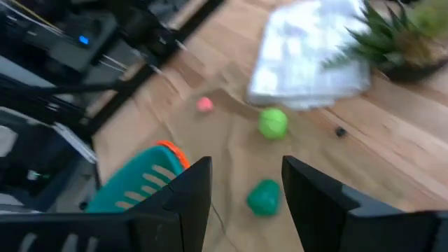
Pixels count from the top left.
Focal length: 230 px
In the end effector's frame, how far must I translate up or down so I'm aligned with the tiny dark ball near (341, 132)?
down by 7.4 centimeters
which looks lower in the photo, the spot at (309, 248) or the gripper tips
the spot at (309, 248)
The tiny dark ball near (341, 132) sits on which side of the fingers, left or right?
right
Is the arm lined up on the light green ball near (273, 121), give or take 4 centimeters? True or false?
false
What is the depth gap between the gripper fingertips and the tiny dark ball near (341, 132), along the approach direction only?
22.2 centimeters
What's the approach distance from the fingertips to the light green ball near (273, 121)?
26.0 centimeters
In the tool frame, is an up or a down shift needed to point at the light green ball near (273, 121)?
down
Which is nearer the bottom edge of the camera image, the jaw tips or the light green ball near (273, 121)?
the jaw tips
